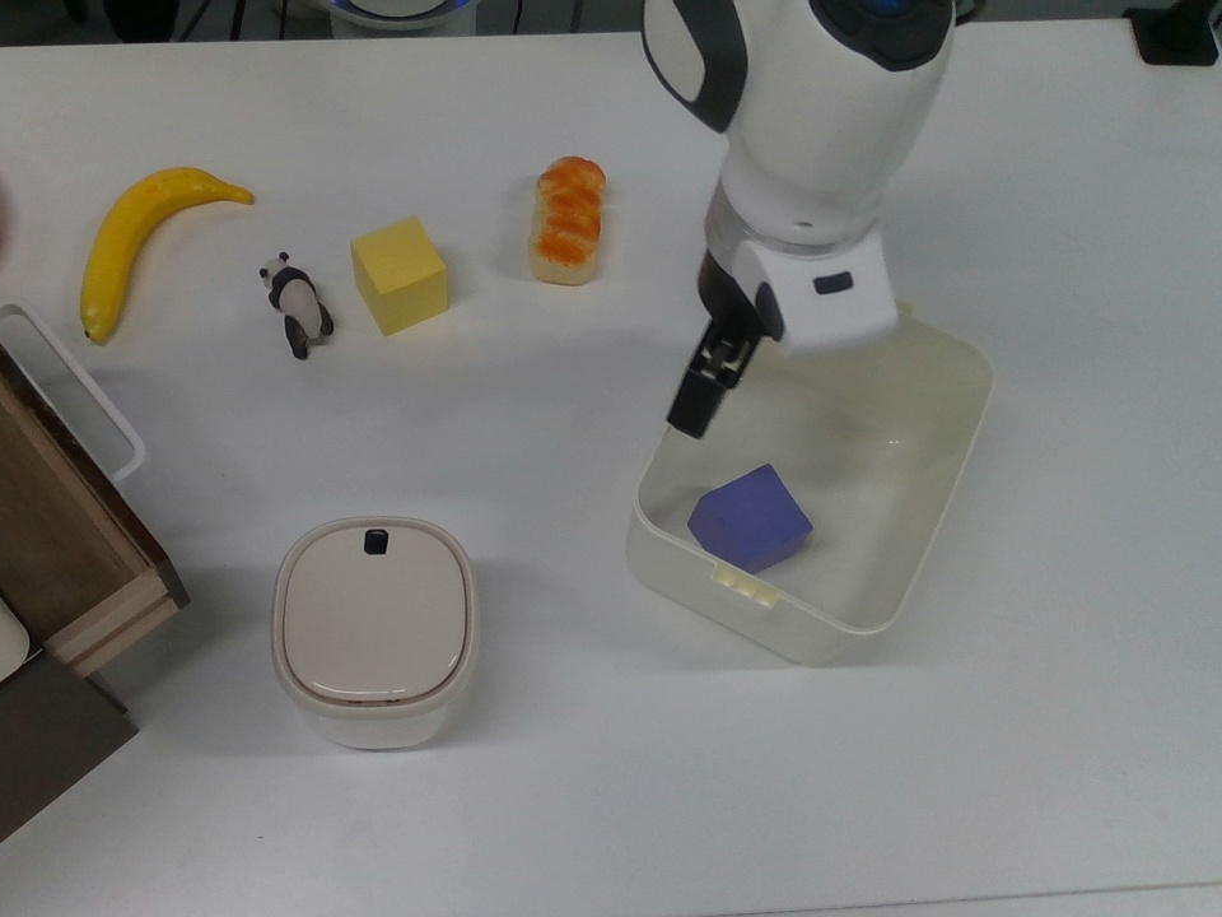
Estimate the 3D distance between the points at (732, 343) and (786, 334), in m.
0.098
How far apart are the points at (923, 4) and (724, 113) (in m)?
0.112
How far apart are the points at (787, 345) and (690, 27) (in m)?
0.171
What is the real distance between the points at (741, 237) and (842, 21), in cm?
13.9
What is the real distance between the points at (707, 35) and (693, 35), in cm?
0.7
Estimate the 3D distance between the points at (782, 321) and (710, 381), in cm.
9.5
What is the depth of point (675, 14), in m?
0.569
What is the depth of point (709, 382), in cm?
69.8
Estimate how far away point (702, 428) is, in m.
0.733
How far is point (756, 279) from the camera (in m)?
0.619
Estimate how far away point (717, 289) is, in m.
0.678
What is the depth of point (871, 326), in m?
0.608
